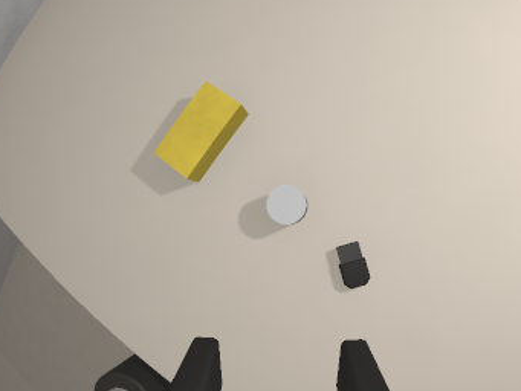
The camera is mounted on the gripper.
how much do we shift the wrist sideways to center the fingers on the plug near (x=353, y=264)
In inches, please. 3 to the right
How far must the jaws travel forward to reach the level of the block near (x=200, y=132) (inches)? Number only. 11
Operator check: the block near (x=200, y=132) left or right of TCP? left
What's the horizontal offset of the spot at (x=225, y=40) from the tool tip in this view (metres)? 0.07 to the left
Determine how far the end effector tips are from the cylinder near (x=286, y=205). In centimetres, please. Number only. 25
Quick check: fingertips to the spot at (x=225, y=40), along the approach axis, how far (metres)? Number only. 0.34
